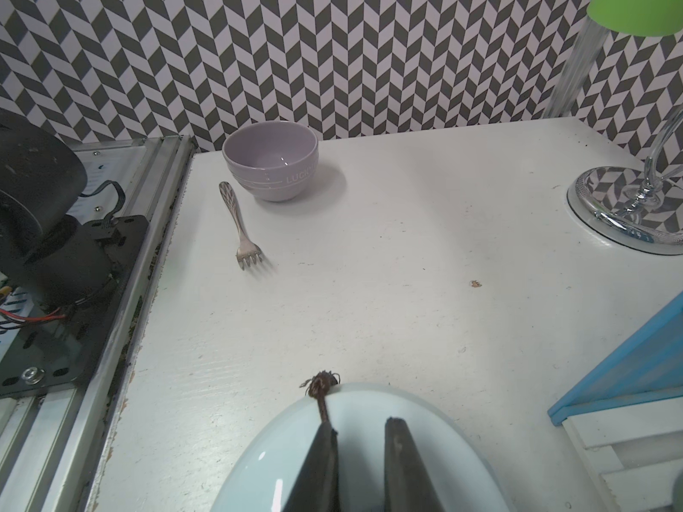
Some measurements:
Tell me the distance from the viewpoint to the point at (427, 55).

50.8 cm.

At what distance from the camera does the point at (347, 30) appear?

46.0 cm.

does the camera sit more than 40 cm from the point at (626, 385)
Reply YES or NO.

NO.

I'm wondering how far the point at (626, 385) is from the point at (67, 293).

44.5 cm.

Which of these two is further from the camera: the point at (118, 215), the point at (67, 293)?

The point at (118, 215).

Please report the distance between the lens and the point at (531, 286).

29.3 cm.

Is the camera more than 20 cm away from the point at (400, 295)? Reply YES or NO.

YES.

